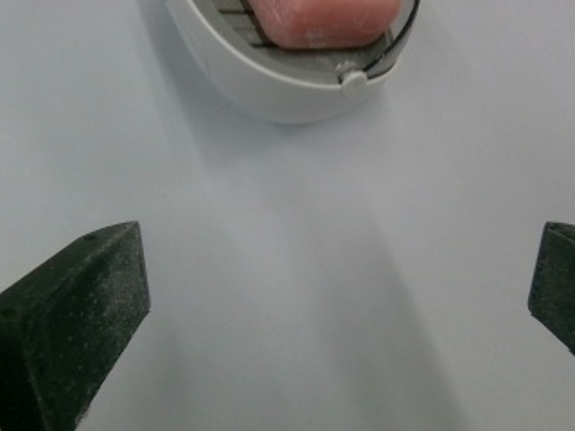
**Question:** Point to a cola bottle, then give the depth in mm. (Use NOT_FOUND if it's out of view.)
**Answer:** NOT_FOUND

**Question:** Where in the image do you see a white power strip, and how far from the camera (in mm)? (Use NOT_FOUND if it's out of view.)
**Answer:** NOT_FOUND

**Question:** What's the distance between the point at (547, 176) and the dish near (286, 85)? (Use NOT_FOUND if it's out of view.)
**Answer:** A string stretched from the point at (547, 176) to the dish near (286, 85) would measure 121 millimetres.

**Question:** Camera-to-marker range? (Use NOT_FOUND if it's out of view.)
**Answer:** NOT_FOUND

**Question:** The point at (230, 175) or the point at (308, 394), farther from camera?
**Answer:** Comparing the point at (308, 394) and the point at (230, 175), the more distant object is the point at (230, 175).

**Question:** For the soap and the point at (340, 246), which is farther from the camera? (Use NOT_FOUND if it's out of view.)
**Answer:** Checking the soap against the point at (340, 246), the farther from the camera turns out to be the point at (340, 246).

